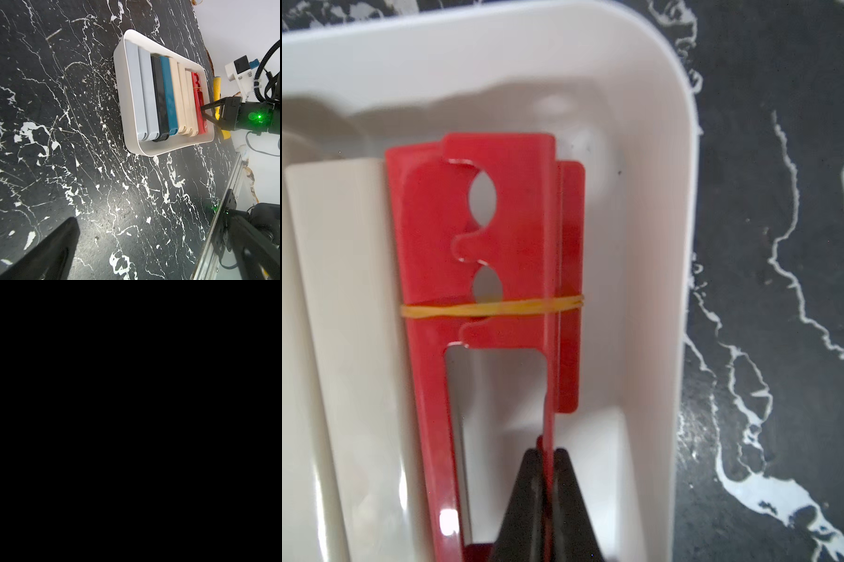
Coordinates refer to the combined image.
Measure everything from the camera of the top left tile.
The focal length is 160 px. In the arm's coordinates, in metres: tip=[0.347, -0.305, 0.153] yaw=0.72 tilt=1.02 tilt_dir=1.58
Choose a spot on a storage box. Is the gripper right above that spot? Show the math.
Storage box: pixel (123, 108)
Where the gripper would land: (71, 201)
Offset right in the image: about 0.057 m
Offset up in the image: about 0.124 m
Image right, in the arm's axes = (cos(yaw), sin(yaw)) = (cos(0.72), sin(0.72)) = (0.752, 0.659)
Image up, in the arm's axes = (-sin(yaw), cos(yaw)) = (-0.659, 0.752)
Move = offset right * image right + offset up * image up = 0.057 * (0.752, 0.659) + 0.124 * (-0.659, 0.752) = (-0.039, 0.131) m
Goal = tip + move = (0.347, -0.305) + (-0.039, 0.131) = (0.308, -0.174) m
Length of the move = sqrt((-0.039)^2 + 0.131^2) = 0.137 m
Lined up (within 0.02 m)? 0.137 >= 0.02, so no
